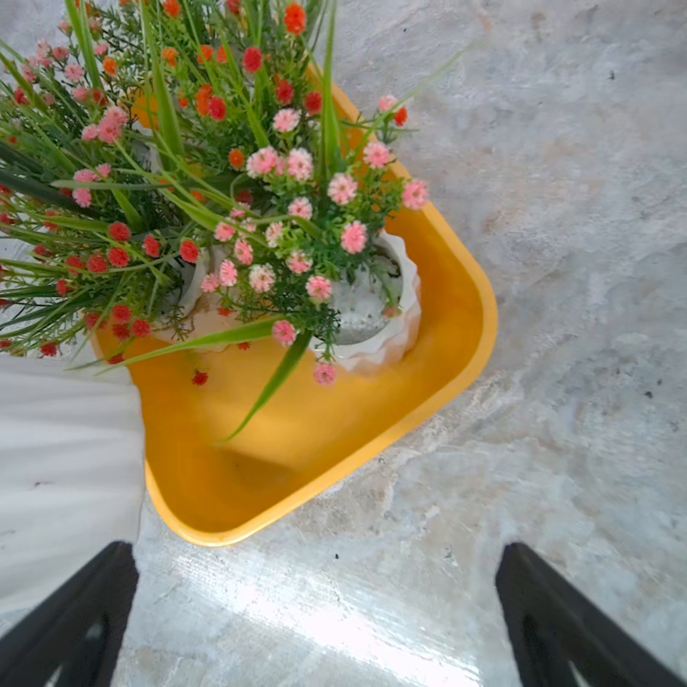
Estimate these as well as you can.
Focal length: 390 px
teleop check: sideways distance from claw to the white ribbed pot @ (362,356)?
right by 2.3 centimeters
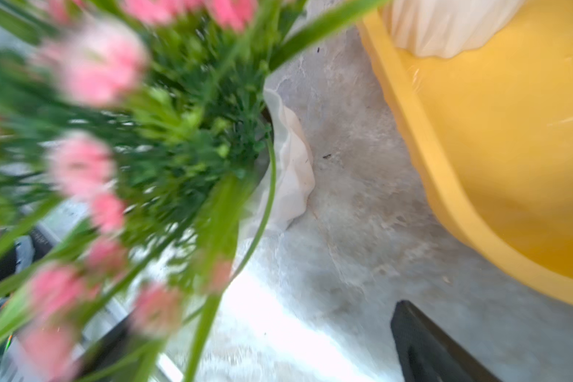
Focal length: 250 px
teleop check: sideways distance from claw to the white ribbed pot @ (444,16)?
right by 10.3 centimeters
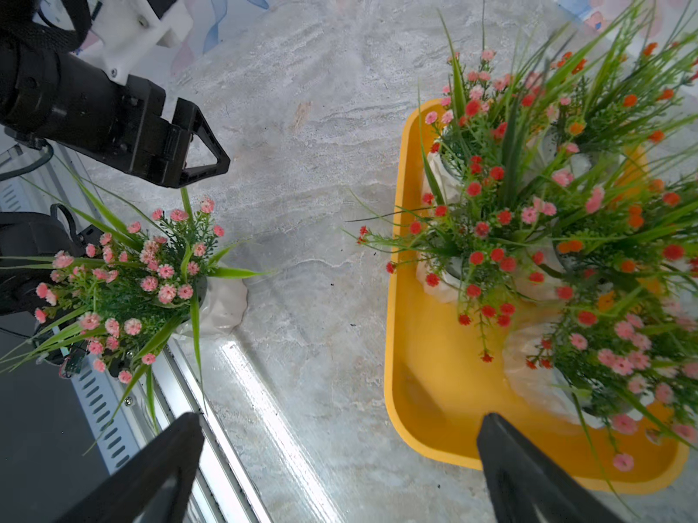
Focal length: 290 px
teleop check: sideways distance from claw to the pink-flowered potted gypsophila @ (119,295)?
left by 19.0 centimeters
